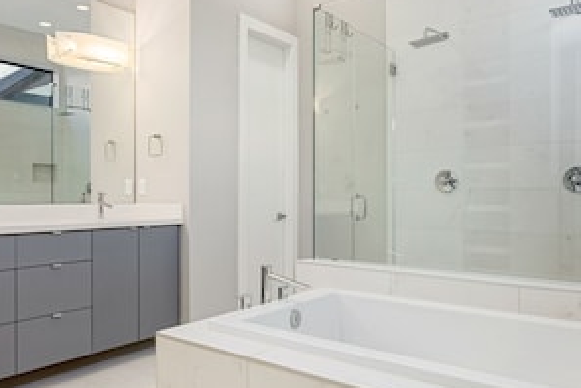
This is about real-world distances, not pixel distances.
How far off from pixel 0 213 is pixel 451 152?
2575 mm

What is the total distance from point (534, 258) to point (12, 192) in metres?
2.85

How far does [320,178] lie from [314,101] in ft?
2.01

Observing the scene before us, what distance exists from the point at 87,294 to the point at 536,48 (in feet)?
8.93

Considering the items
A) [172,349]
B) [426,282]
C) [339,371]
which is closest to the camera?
[339,371]

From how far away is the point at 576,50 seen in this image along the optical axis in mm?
2519

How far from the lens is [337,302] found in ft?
6.98

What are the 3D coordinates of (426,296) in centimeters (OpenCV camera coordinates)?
(60, 46, 212)

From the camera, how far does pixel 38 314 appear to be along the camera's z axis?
2145mm

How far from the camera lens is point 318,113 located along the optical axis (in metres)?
3.17

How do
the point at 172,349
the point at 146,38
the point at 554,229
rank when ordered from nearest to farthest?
the point at 172,349 < the point at 554,229 < the point at 146,38

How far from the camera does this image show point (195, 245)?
9.36 ft

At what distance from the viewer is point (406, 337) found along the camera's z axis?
196 cm

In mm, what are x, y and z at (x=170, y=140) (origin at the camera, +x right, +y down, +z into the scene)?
(-772, -330, 2903)

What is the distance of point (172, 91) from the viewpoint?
2898mm

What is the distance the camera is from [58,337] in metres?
2.22

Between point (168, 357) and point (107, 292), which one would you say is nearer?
point (168, 357)

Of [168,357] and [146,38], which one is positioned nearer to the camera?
[168,357]

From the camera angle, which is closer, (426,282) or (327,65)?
(426,282)

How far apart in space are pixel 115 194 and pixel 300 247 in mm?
1420

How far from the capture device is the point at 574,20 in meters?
2.52

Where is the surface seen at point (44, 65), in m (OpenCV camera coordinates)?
(-1.44, -0.74, 2.63)

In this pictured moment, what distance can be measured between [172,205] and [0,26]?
1.33 metres
